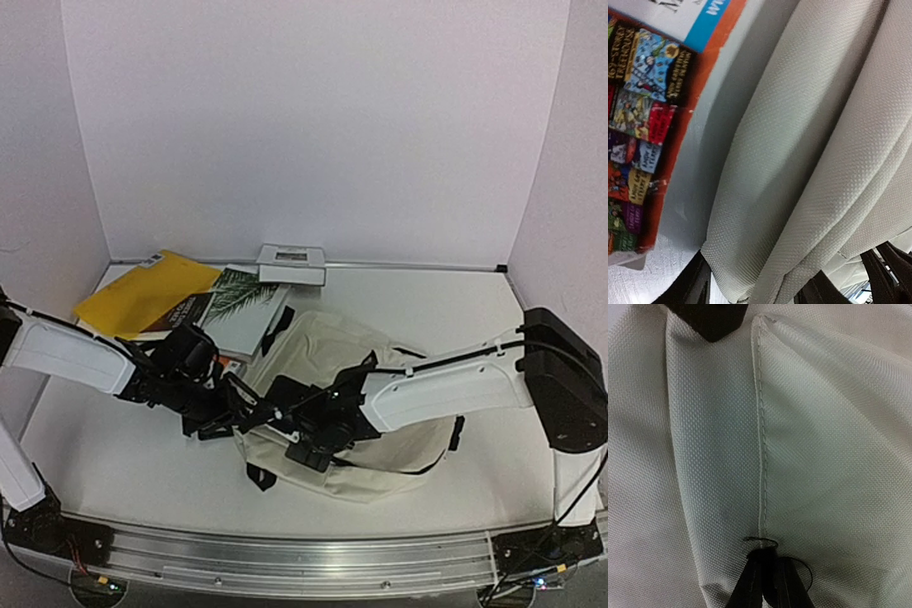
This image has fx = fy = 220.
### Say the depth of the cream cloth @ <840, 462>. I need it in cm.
8.8

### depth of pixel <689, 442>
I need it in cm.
7.5

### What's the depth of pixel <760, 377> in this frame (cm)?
8.1

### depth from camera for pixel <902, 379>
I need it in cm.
9.6

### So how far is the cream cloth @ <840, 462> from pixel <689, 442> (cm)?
6.1

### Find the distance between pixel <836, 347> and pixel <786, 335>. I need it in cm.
2.3

